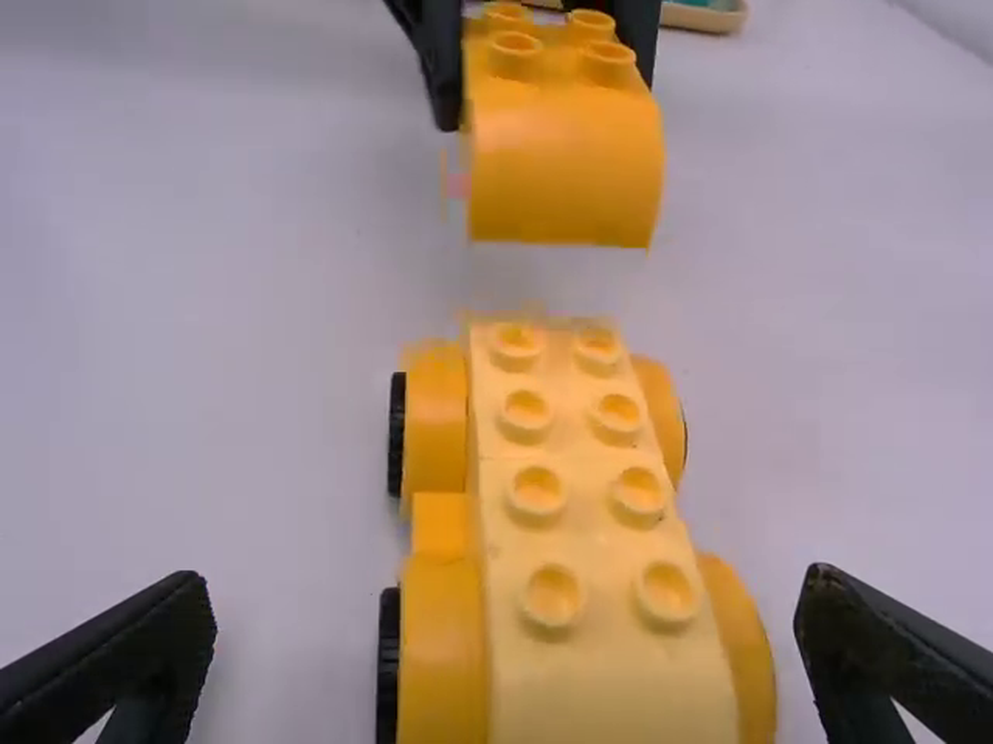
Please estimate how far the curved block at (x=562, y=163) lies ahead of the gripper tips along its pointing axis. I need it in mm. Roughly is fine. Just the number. 39
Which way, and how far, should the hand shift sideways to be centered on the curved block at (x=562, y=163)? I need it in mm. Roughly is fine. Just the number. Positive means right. +10
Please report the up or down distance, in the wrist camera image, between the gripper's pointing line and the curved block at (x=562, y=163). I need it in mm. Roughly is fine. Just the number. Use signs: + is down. -61
